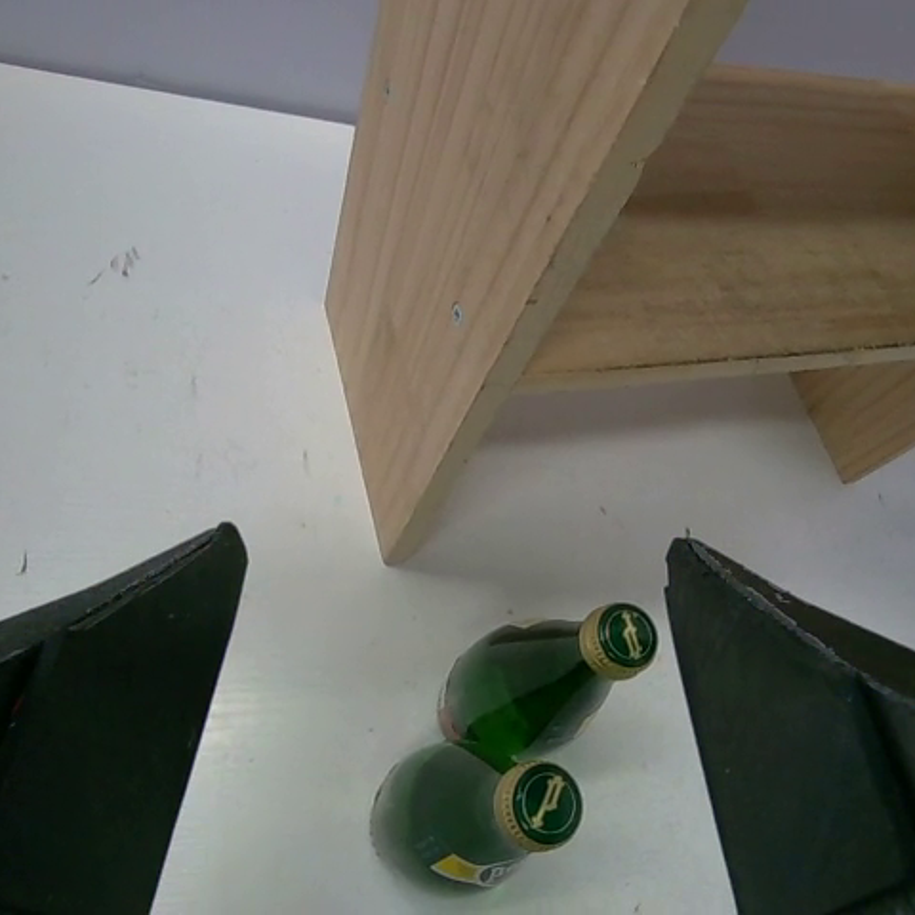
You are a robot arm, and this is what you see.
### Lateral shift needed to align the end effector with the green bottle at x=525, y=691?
Looks like 0.025 m right.

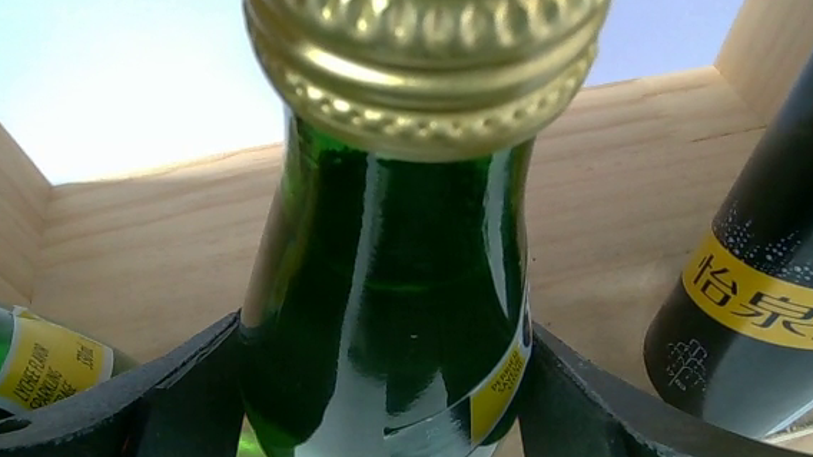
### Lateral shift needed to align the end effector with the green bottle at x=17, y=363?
Looks like 0.067 m left.

